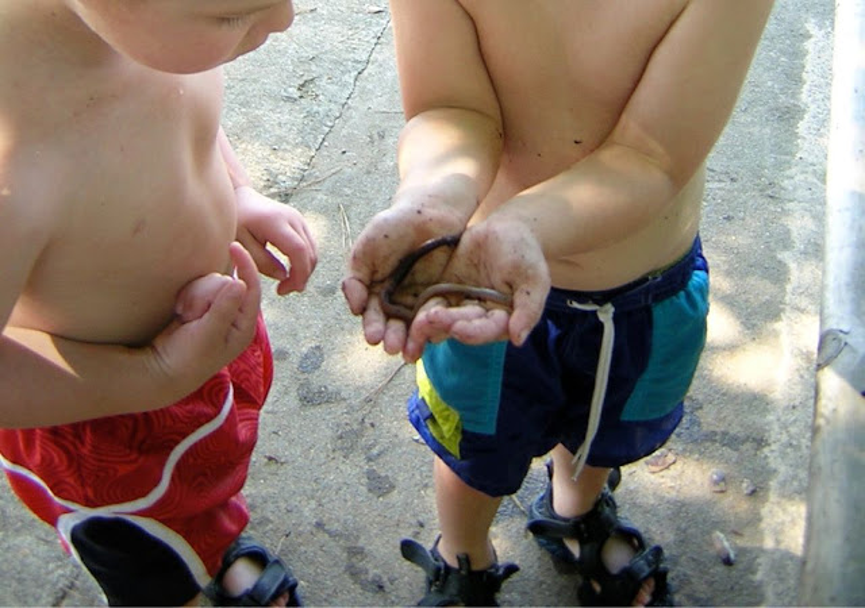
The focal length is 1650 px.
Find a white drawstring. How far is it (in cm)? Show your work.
Location: (598, 380)
Edges: (575, 480), (607, 303)
Size in the image = √((607 − 575)² + (480 − 303)²) = 180 px
Real size ≈ 14.8 cm
Distance = focal length × real size / size in the image = 1650 × 14.8 / 180 = 135.7 cm
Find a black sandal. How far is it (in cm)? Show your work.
Location: (456, 577)
Edges: (403, 555), (498, 591)
Size in the image = √((498 − 403)² + (591 − 555)²) = 102 px
Real size ≈ 9.4 cm
Distance = focal length × real size / size in the image = 1650 × 9.4 / 102 = 152.1 cm
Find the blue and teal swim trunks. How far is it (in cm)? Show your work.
Location: (568, 381)
Edges: (427, 443), (706, 316)
Size in the image = √((706 − 427)² + (443 − 316)²) = 307 px
Real size ≈ 25.7 cm
Distance = focal length × real size / size in the image = 1650 × 25.7 / 307 = 138.1 cm
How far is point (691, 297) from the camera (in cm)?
138.2
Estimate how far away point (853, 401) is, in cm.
117.0
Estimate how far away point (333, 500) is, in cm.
165.1
